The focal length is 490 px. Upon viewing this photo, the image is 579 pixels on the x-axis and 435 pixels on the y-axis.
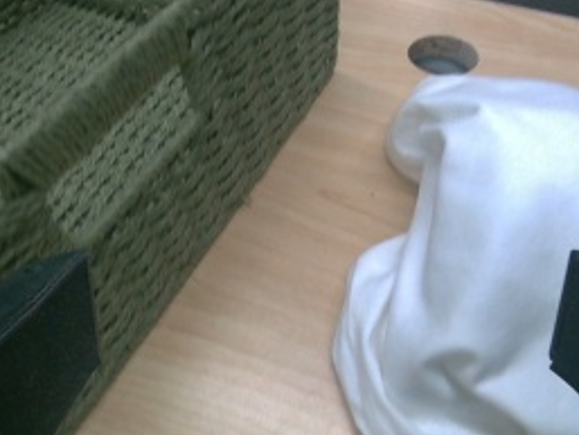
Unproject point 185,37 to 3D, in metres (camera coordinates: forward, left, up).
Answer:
(0.189, 0.040, 0.069)

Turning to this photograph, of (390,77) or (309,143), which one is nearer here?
(309,143)

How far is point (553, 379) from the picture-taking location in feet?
0.56

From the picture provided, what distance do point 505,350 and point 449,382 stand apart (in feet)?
0.07

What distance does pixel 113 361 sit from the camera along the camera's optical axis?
0.694 ft

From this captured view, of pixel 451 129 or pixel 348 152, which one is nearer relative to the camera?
pixel 451 129

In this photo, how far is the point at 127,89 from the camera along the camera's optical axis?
17.0 cm

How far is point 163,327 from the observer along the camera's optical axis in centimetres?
23.3

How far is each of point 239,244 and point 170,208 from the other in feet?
0.18

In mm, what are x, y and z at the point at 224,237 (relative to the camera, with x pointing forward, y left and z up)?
(264, 35, -11)

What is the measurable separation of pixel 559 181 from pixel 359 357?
102 mm

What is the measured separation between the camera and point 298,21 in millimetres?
269

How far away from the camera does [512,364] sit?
0.17 m

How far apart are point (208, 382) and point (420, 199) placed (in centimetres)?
13.0

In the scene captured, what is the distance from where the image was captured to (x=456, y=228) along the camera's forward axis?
0.19 meters

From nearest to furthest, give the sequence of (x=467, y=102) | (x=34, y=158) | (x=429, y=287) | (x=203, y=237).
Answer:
(x=34, y=158) → (x=429, y=287) → (x=467, y=102) → (x=203, y=237)

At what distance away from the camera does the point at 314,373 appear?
0.22 metres
